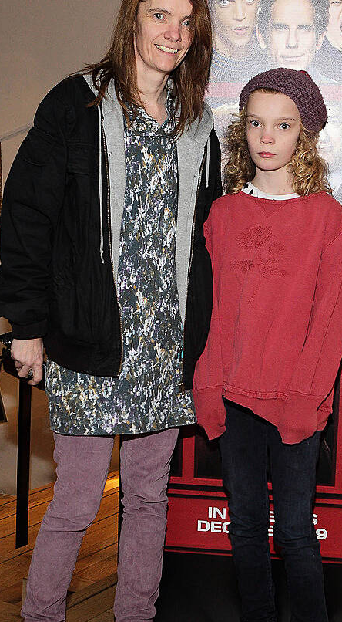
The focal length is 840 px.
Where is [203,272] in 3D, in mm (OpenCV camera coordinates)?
(72, -84, 1842)

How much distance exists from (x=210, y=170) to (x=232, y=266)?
0.25 m

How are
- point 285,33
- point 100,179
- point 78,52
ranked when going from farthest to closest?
point 78,52 → point 285,33 → point 100,179

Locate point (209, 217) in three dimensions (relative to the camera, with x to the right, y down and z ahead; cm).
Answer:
(9, -21, 191)

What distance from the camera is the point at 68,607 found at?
89.6 inches

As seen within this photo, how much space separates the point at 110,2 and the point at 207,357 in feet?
10.2

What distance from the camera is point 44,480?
4.79m

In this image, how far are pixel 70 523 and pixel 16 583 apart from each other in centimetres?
77

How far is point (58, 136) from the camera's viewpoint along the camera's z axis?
1687mm

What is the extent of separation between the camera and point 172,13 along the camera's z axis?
67.8 inches

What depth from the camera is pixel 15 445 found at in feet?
16.5

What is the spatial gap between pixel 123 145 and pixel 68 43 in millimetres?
3107

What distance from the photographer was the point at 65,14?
455 centimetres

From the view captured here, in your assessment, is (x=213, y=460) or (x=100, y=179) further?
(x=213, y=460)

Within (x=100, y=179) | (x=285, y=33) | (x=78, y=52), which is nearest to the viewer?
(x=100, y=179)

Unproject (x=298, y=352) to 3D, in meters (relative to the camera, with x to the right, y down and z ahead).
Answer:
(0.27, 0.09, 1.77)

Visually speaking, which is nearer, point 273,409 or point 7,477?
point 273,409

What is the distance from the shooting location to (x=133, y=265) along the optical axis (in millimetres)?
1730

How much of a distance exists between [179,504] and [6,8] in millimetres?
3576

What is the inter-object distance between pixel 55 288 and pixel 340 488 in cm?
90

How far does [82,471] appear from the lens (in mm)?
1775

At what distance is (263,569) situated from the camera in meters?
1.89

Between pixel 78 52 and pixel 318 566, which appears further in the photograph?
pixel 78 52
